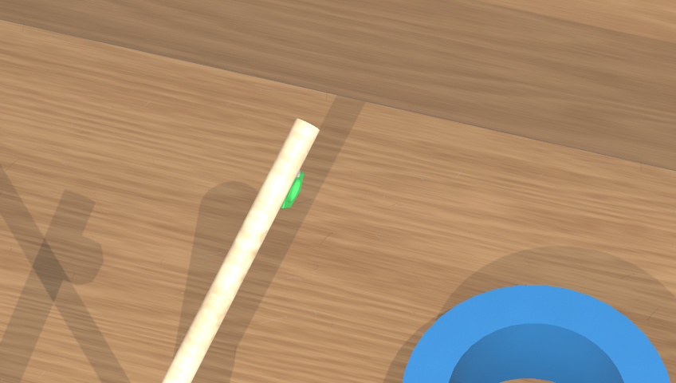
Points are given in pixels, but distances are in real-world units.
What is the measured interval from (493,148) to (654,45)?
0.930 ft

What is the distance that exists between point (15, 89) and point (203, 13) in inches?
13.49

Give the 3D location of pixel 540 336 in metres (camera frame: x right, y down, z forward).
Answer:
(0.087, 0.062, 1.124)

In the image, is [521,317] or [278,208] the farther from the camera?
[521,317]

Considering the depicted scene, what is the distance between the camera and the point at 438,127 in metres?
1.230

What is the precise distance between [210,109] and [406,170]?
98 millimetres

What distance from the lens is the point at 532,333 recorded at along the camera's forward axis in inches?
44.20

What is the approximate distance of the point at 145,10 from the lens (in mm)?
1586

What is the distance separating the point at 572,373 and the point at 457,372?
5.8cm

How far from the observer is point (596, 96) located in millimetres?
1533

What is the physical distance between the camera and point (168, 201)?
120.8 cm

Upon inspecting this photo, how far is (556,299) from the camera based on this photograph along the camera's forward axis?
112.2 centimetres

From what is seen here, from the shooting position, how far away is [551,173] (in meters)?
1.215

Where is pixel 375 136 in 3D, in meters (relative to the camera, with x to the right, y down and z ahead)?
(0.018, -0.026, 1.227)

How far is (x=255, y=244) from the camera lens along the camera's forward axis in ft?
2.791

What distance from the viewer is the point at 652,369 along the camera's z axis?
110.3cm

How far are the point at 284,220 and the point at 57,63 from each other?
0.464ft

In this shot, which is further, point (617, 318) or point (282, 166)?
point (617, 318)

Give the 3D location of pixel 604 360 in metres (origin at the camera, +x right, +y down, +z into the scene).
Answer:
(0.113, 0.072, 1.112)

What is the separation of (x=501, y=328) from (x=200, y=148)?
19.0 centimetres

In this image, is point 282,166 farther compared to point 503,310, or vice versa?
point 503,310
